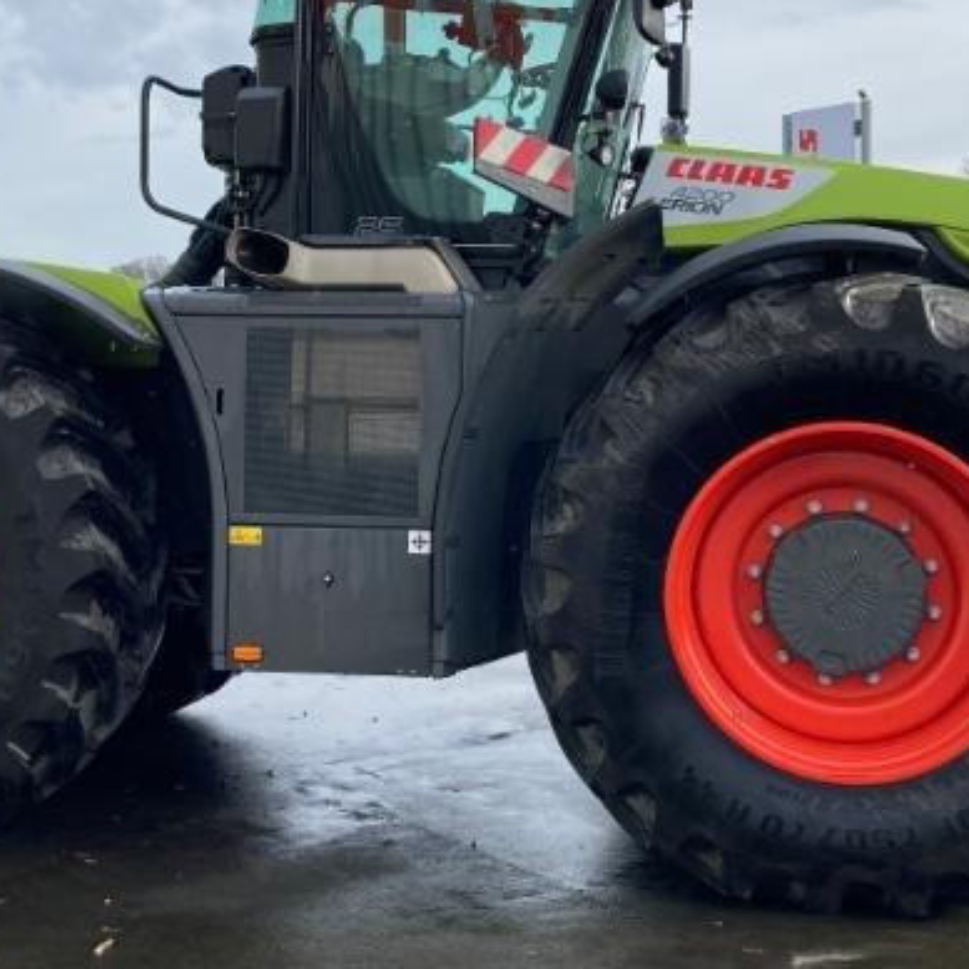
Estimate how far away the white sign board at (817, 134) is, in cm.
749.8
